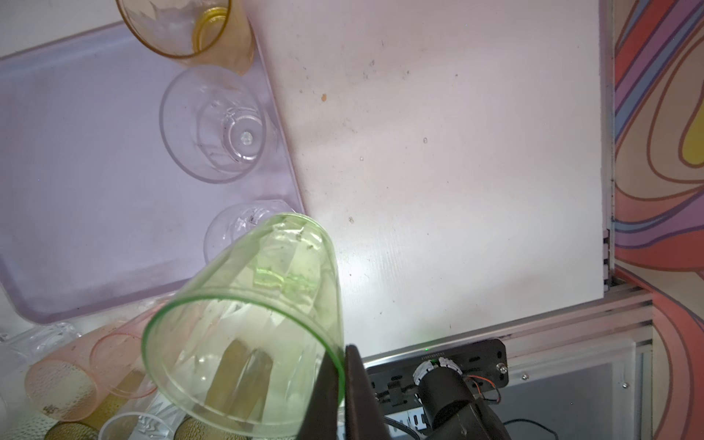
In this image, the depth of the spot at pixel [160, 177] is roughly 289 mm.
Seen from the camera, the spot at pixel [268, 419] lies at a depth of 111 mm.
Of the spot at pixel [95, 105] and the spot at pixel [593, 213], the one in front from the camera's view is the spot at pixel [95, 105].
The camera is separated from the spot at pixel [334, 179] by 297 mm.
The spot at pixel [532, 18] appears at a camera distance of 270 mm.
